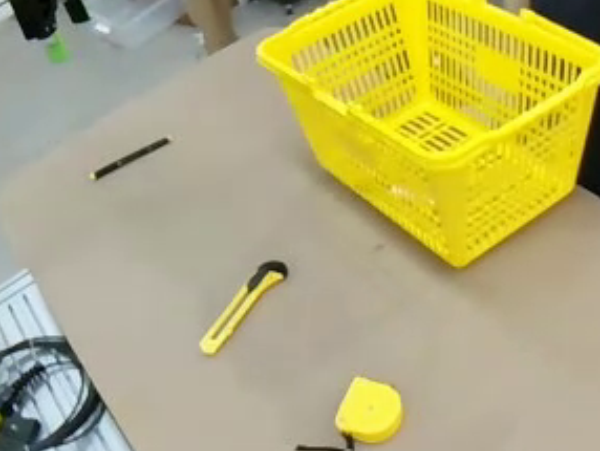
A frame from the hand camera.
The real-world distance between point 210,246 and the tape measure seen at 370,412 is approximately 34.8 cm.
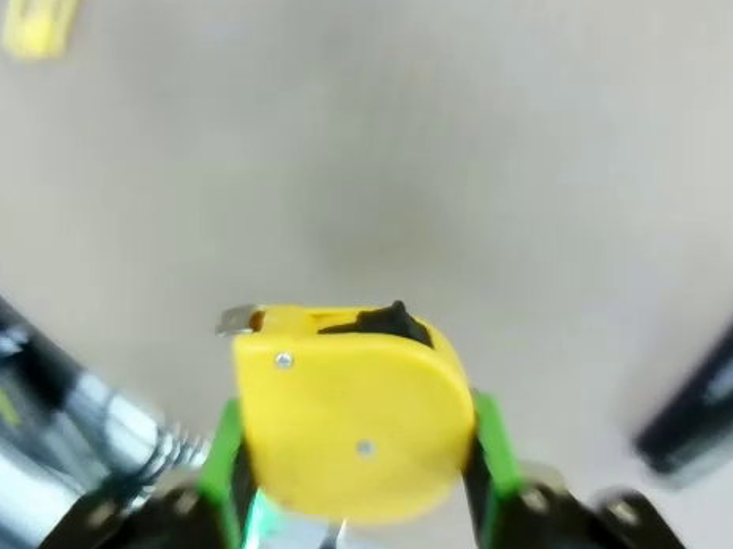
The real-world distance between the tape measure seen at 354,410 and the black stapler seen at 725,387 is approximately 23.7 cm.
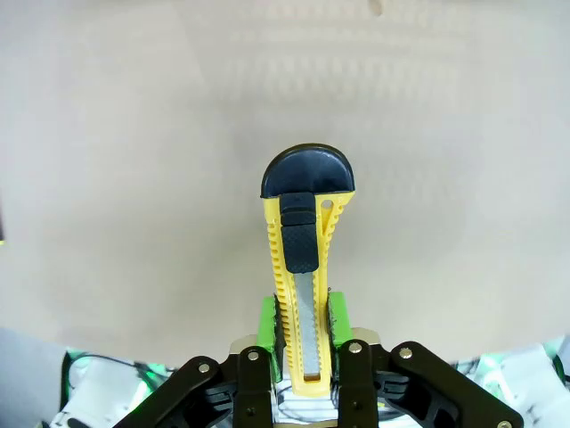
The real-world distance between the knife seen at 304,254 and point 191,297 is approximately 21.6 cm.
